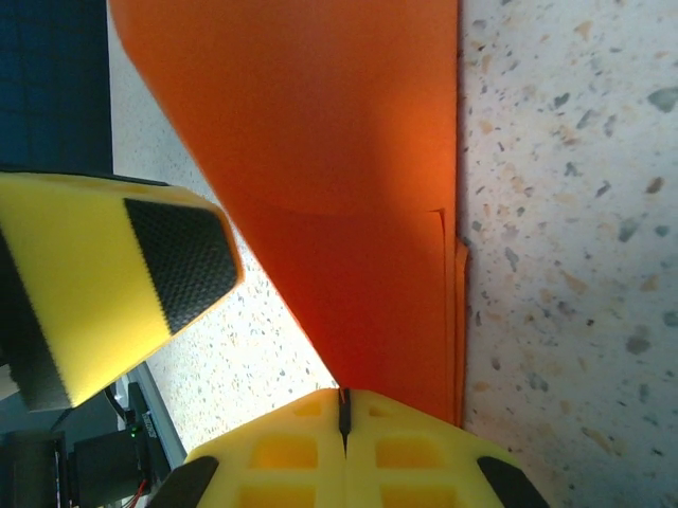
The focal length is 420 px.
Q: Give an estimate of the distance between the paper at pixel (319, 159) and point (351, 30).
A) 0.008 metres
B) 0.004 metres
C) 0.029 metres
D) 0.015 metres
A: C)
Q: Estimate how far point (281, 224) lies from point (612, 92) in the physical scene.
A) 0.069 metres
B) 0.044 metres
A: A)
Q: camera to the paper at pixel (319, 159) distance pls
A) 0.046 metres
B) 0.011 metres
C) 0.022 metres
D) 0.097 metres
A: D)
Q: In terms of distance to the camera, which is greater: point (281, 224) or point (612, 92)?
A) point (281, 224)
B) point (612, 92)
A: A)
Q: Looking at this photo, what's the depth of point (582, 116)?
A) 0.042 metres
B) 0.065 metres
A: B)
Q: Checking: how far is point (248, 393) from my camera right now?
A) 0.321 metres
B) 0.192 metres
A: B)
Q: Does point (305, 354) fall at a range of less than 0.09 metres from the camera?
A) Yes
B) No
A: B)
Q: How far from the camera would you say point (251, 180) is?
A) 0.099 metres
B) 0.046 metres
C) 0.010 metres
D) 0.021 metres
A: A)
